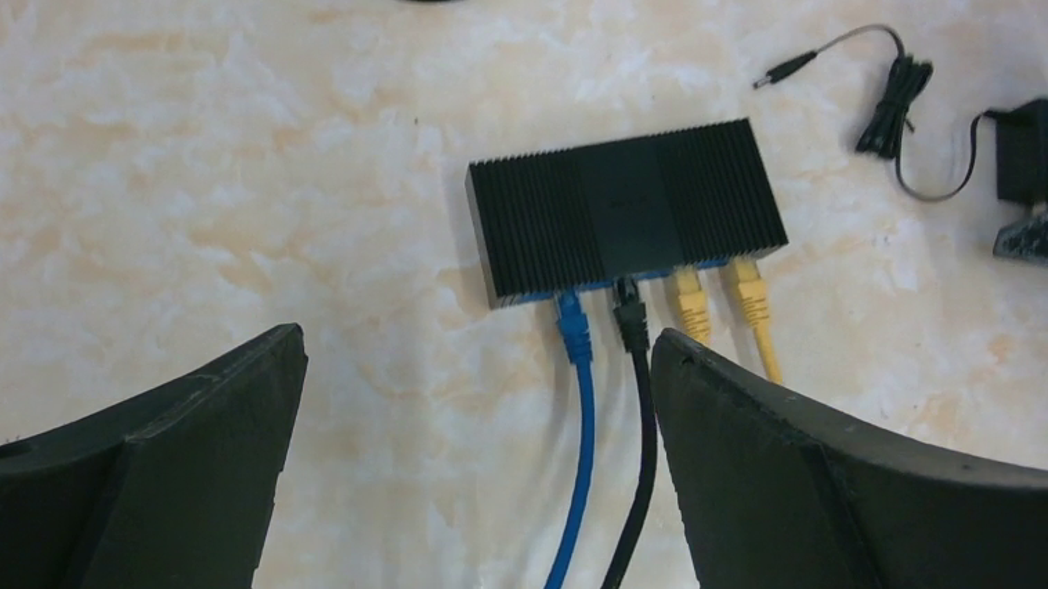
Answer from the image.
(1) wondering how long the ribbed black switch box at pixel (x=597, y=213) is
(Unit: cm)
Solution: About 14.0 cm.
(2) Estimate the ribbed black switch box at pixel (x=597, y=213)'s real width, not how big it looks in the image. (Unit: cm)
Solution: Just about 6.4 cm.
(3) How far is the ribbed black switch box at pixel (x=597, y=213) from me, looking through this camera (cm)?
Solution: Approximately 27.3 cm.
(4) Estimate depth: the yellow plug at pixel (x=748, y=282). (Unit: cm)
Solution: Its depth is about 27.8 cm.
